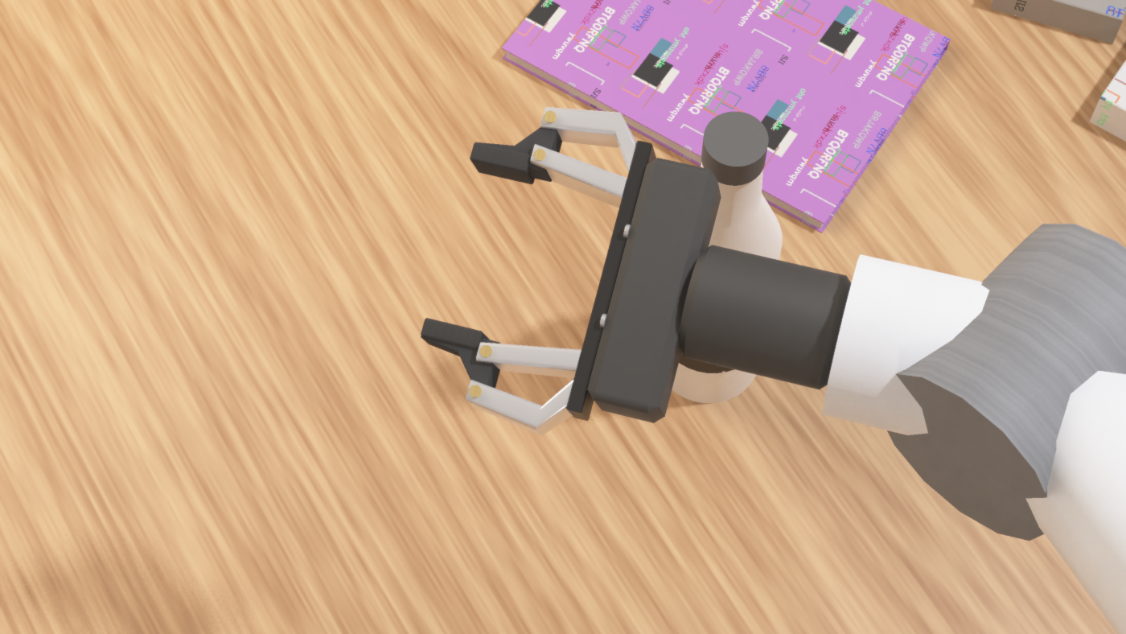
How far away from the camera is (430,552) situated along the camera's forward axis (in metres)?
1.002

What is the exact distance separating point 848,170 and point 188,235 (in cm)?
39.4

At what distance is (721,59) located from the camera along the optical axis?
1131 mm

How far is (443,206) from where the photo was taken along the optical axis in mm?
1100

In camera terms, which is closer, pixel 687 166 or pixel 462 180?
pixel 687 166

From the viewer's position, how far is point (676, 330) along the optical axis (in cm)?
65.8

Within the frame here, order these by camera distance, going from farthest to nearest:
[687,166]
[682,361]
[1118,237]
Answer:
[1118,237] → [682,361] → [687,166]

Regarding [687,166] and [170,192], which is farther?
[170,192]

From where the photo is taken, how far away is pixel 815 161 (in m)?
1.097

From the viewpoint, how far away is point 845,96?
1.118 m

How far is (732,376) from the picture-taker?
1012 mm

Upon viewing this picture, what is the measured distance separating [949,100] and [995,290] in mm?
513

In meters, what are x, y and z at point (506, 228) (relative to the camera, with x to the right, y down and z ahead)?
(-0.034, -0.053, 1.093)

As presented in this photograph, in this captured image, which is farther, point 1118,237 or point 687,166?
point 1118,237

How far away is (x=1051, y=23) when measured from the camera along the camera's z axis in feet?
3.773

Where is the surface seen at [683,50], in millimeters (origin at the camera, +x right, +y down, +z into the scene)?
(74, -164, 1134)

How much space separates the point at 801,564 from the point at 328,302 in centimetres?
31.1

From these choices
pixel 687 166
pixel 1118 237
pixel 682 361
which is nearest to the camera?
pixel 687 166

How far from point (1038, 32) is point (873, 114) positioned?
5.09 inches

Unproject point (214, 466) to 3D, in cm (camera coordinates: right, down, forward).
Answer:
(-19.5, 8.3, 102.7)

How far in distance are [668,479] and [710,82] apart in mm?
257

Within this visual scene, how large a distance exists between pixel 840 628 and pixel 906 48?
0.370 meters

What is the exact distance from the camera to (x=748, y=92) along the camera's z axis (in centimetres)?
112.0
